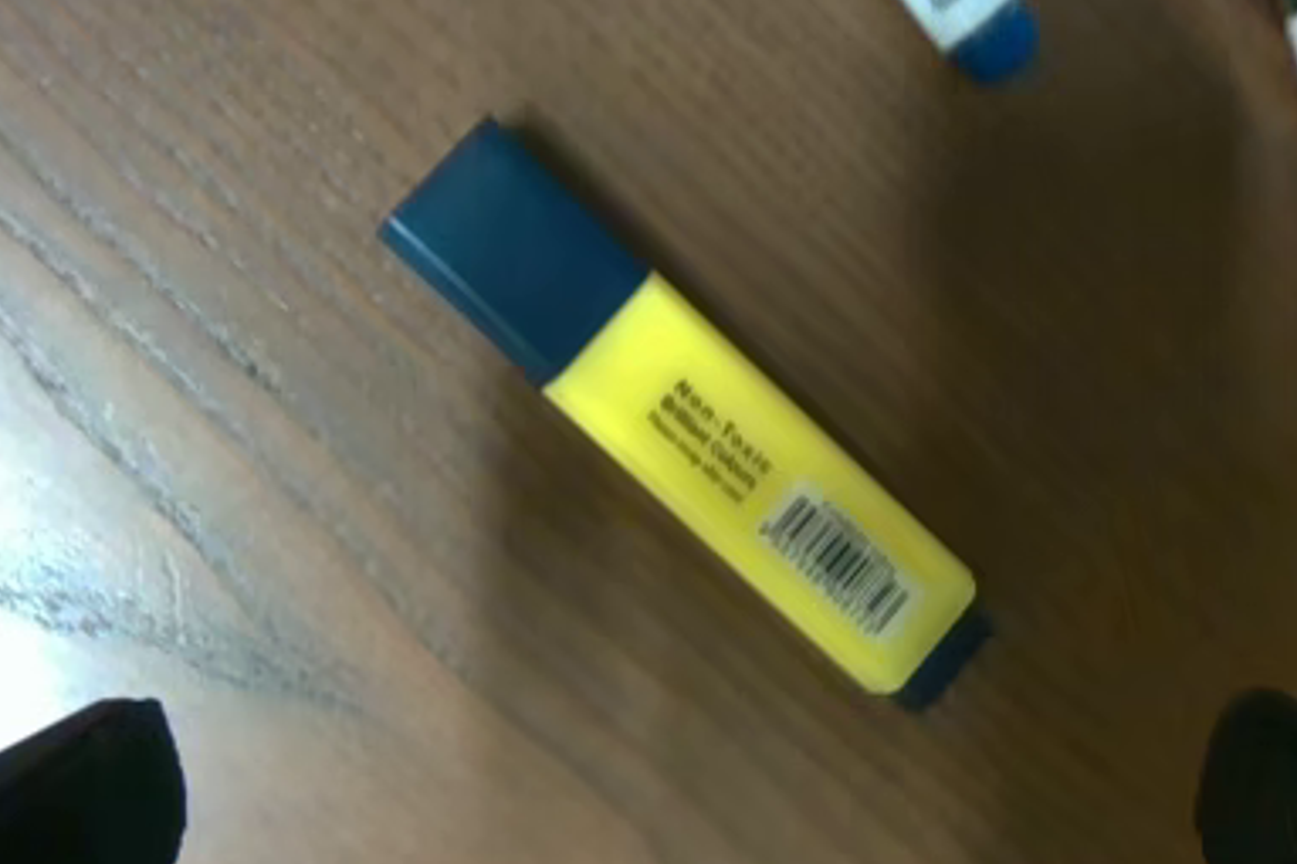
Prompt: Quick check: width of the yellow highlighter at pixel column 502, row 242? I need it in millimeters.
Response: about 24 millimeters

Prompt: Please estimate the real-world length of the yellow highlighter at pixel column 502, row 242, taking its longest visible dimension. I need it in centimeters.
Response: about 11.5 centimeters

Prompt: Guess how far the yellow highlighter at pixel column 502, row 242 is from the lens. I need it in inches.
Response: about 6.2 inches

